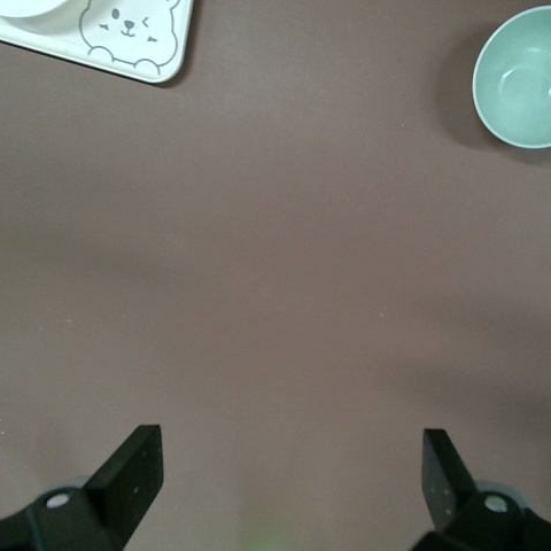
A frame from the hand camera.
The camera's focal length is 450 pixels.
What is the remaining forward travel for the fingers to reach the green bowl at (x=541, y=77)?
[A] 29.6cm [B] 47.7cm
[A]
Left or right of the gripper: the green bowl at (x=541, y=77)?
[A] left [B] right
[B]
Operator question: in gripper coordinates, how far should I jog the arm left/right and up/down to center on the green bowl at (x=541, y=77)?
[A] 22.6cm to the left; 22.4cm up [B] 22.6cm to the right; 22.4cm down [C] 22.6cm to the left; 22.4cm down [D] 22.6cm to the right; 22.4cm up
[D]
